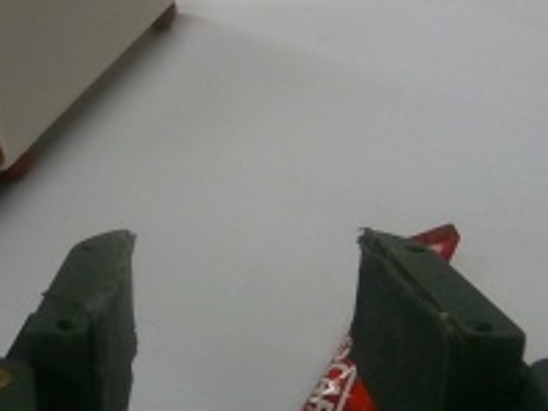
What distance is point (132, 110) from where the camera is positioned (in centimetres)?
25.6

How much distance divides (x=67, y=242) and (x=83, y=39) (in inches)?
3.18

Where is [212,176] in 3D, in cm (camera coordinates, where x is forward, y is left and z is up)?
(22.7, 2.4, 1.1)

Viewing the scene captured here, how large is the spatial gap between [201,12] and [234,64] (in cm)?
5.5

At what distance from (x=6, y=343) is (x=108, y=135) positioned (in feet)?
0.336

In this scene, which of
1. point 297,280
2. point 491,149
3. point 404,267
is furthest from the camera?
point 491,149

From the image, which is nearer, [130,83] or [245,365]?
[245,365]

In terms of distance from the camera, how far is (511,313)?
18.7 cm

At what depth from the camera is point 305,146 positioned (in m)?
0.240

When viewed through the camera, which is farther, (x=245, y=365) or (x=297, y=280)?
(x=297, y=280)

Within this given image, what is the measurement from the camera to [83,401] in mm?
70

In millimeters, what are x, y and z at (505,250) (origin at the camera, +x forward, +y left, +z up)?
(205, -74, -15)

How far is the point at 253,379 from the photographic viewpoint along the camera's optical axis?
0.549 feet

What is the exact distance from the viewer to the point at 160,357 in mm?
171

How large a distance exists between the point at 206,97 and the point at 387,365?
0.636ft

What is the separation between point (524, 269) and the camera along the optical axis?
0.655 feet

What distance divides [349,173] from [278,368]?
0.285 ft

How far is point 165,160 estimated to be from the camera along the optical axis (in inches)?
9.18

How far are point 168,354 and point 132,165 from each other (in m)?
0.088

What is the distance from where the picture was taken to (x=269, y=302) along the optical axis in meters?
0.186

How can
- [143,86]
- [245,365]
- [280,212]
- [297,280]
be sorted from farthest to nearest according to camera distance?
[143,86], [280,212], [297,280], [245,365]

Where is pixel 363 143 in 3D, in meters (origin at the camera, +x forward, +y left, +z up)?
(0.242, -0.034, 0.024)

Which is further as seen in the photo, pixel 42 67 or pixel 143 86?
pixel 143 86
